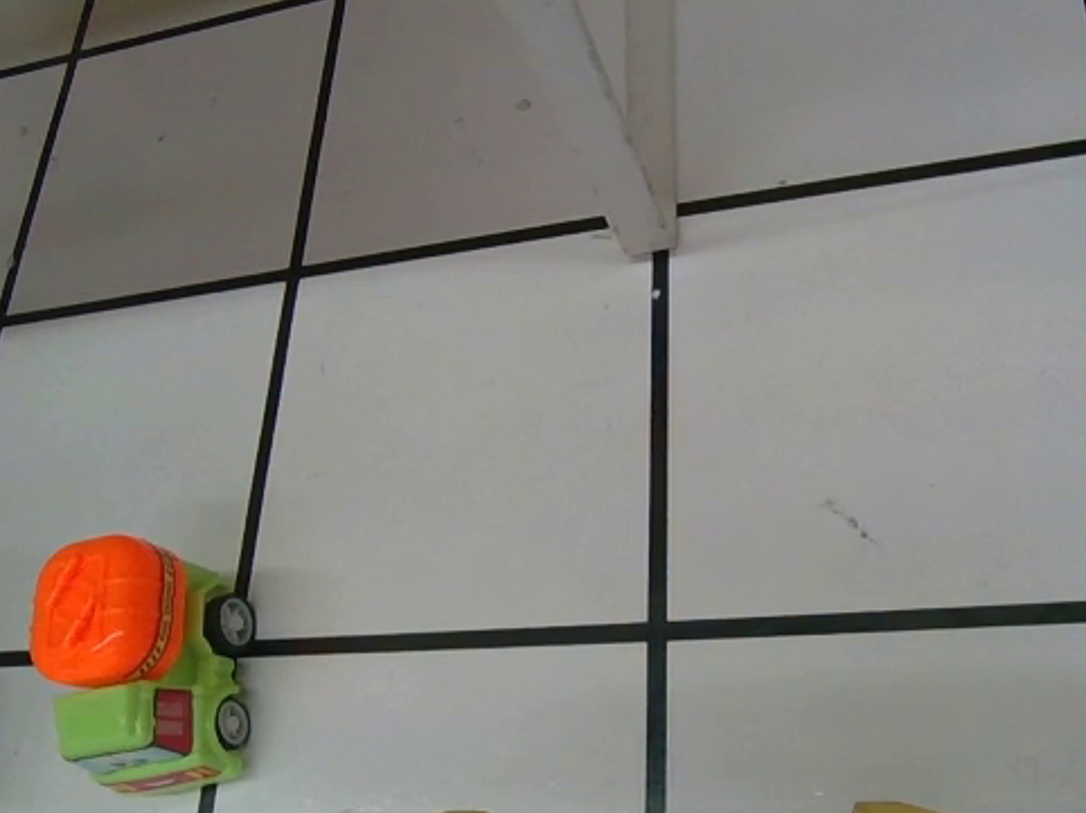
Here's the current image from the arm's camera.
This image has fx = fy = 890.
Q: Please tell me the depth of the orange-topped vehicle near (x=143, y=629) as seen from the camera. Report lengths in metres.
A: 0.171 m
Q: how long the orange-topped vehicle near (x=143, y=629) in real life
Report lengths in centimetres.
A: 5.3 cm
